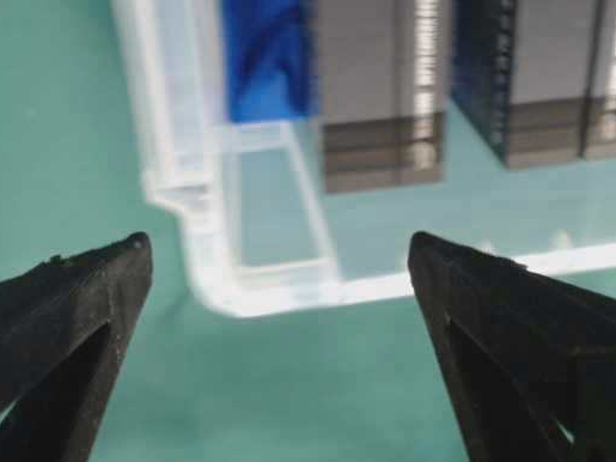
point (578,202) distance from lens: 13.1 in
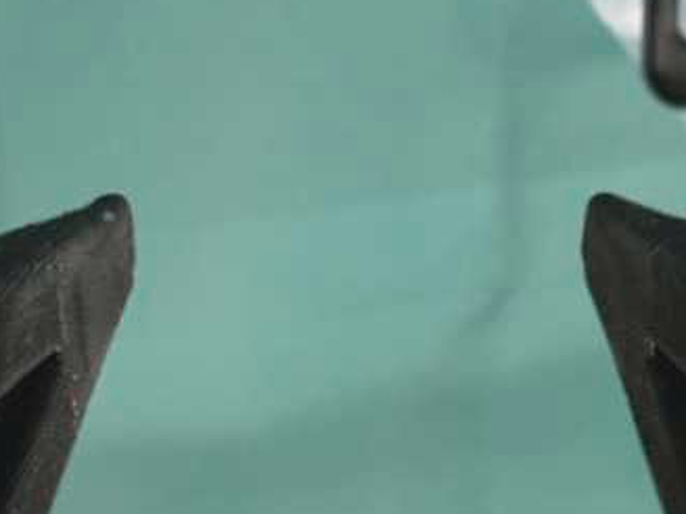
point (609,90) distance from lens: 17.9 in
